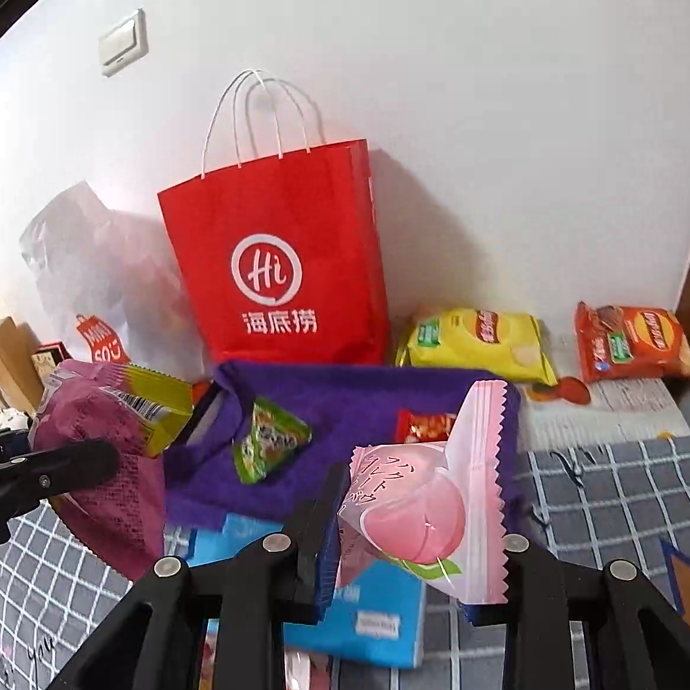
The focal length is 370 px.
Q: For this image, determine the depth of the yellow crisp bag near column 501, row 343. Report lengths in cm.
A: 42.4 cm
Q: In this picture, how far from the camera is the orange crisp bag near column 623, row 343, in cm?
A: 40.6 cm
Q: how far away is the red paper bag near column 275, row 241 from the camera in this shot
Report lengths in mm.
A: 338 mm
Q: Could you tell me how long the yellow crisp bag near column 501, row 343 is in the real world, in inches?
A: 6.4 in
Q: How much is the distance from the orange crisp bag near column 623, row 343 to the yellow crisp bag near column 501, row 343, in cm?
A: 16.9 cm
